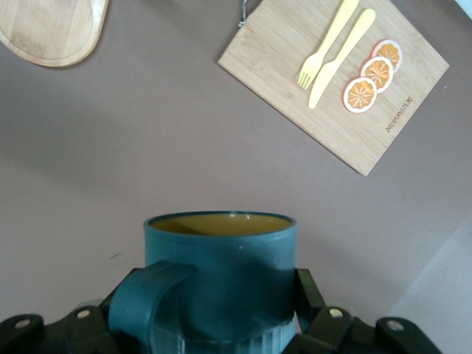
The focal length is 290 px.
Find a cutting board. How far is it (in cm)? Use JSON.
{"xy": [284, 31], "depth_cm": 42.9}
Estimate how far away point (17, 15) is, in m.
0.370
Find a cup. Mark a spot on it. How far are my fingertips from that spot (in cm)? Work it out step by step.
Where the fingertips would meet: pixel (220, 288), depth ≈ 16.4 cm
Cup: pixel (212, 291), depth ≈ 10.8 cm
Ahead = object depth − fingertip depth = 10.8 − 16.4 = -5.6 cm
Right of the fingertips ≈ 0.0 cm
Down from the fingertips ≈ -2.0 cm
Straight-line distance = √(ahead² + right² + down²) = √((-5.6)² + 0.0² + (-2.0)²) = 5.9 cm
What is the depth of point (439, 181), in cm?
57.2
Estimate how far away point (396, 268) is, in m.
0.609
